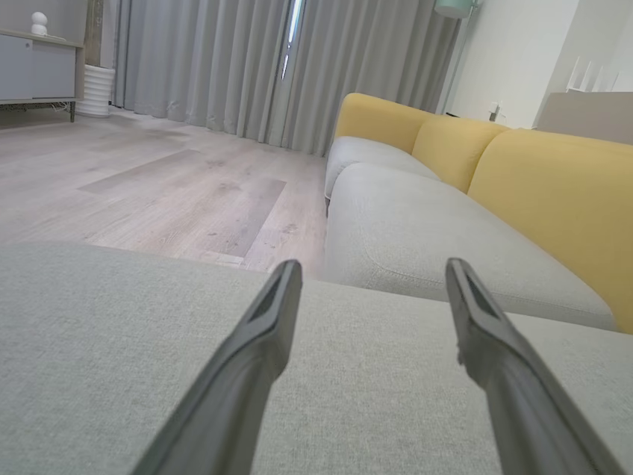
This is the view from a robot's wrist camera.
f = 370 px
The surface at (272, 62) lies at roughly 345.8 cm from the camera.
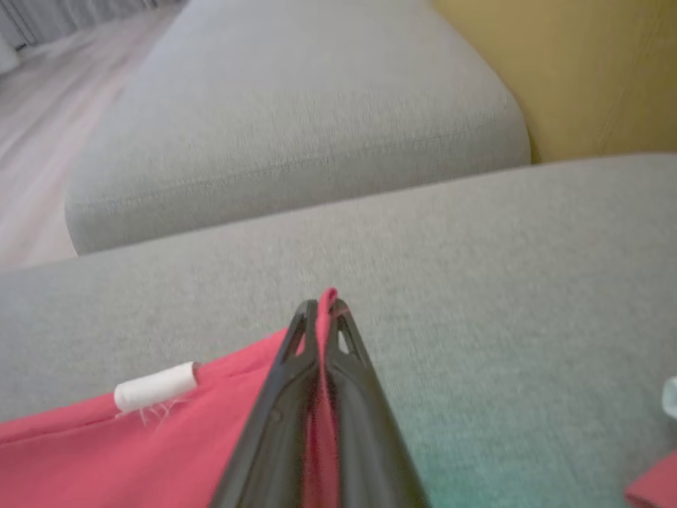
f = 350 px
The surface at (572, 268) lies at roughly 18.3 cm from the camera.
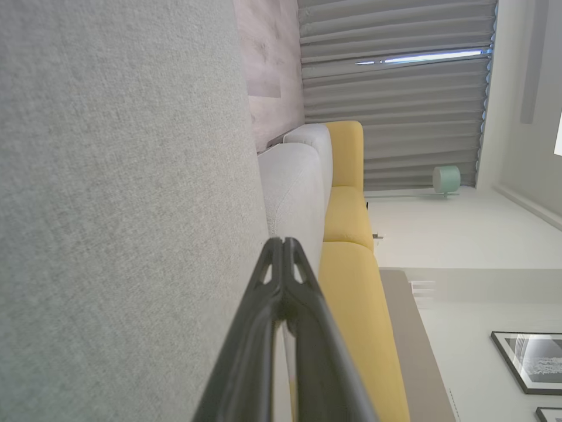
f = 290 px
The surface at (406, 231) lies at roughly 252.4 cm from the camera.
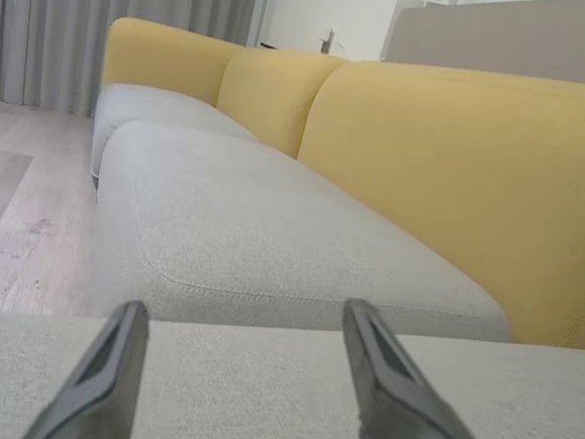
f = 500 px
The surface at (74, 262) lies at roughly 122.8 cm from the camera.
